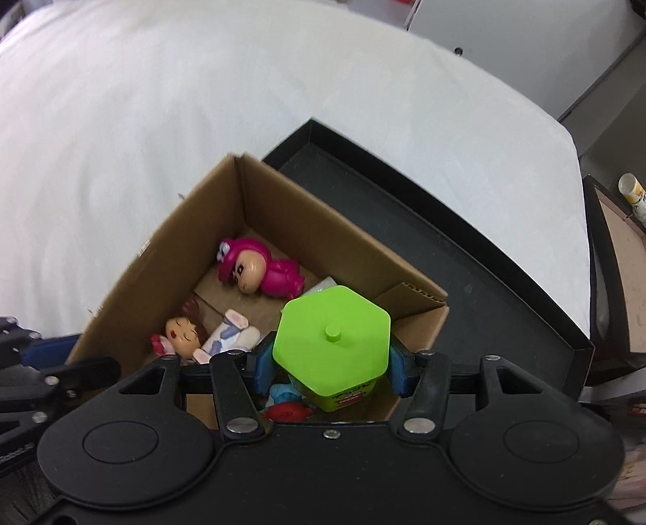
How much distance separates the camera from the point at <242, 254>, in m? 0.21 meters or so.
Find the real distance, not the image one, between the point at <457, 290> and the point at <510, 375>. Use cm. Roughly 22 centimeters in a straight line.
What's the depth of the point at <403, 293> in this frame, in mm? Close to 187 millimeters.
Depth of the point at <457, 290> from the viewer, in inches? I'd say 11 inches.
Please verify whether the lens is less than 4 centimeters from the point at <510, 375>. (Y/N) N
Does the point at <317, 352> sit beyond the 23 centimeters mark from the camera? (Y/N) N
